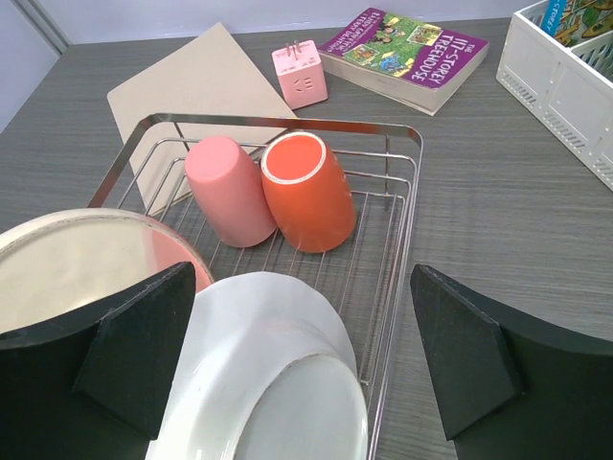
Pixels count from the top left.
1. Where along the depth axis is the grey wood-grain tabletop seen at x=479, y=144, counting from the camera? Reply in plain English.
The grey wood-grain tabletop seen at x=479, y=144 has a depth from the camera of 17.4 inches.
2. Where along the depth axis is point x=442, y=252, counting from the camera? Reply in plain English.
Point x=442, y=252 has a depth from the camera of 15.1 inches.
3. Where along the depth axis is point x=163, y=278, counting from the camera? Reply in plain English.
Point x=163, y=278 has a depth from the camera of 4.7 inches.
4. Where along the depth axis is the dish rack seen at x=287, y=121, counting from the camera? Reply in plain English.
The dish rack seen at x=287, y=121 has a depth from the camera of 14.7 inches.
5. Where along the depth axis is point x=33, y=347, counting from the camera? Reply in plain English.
Point x=33, y=347 has a depth from the camera of 2.5 inches.
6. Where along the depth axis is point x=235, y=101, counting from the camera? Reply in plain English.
Point x=235, y=101 has a depth from the camera of 21.5 inches.
